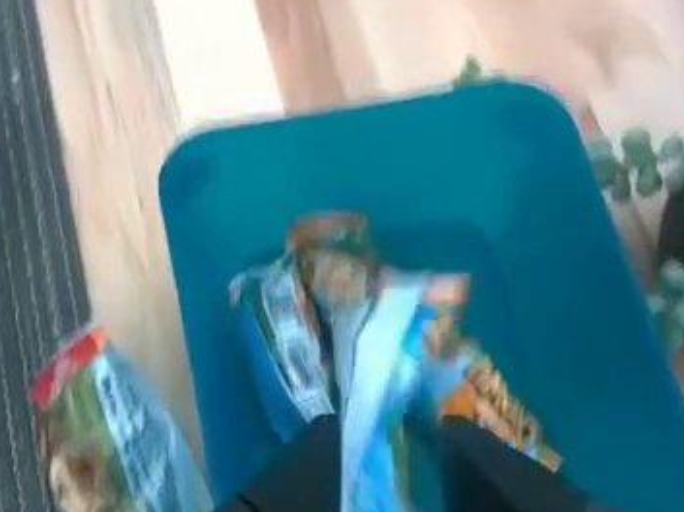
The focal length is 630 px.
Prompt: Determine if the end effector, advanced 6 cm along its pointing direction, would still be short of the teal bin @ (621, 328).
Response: Yes.

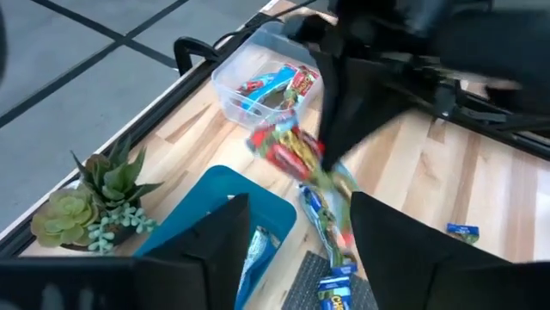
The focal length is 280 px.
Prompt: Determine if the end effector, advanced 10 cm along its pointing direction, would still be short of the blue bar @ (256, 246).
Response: Yes.

